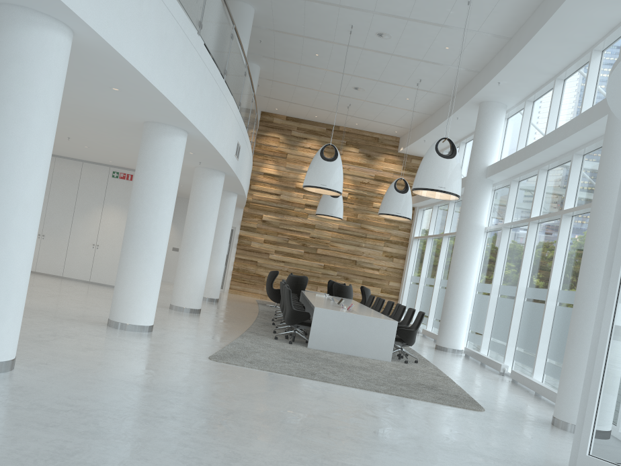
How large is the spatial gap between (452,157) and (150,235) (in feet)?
17.4

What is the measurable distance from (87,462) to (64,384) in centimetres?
184

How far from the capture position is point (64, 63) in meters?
5.46

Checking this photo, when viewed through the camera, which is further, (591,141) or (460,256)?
(460,256)

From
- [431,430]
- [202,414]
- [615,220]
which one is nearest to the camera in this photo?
[202,414]

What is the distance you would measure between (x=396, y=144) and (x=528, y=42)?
10948mm

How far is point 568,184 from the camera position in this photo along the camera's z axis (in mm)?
10520

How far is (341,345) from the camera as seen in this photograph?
10.4m

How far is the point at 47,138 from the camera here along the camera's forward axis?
5.35 metres

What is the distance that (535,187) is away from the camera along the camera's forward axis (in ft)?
39.9

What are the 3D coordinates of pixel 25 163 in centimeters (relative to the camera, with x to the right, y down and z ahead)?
(-244, -59, 518)

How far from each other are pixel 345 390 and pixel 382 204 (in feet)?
29.1

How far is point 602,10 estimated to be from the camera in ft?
31.0

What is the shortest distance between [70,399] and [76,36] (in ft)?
10.8

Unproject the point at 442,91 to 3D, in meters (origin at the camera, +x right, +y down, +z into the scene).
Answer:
(3.54, -3.78, 16.19)

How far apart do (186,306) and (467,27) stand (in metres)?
8.10

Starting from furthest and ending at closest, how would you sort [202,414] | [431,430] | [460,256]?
[460,256] > [431,430] > [202,414]

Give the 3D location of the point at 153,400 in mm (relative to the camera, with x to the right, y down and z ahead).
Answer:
(-1372, 1462, 5146)

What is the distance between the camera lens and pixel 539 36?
1075 cm

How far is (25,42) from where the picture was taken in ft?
16.9

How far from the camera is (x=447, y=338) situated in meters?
14.2

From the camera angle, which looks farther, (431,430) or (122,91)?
(122,91)

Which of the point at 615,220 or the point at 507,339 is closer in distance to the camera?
the point at 615,220
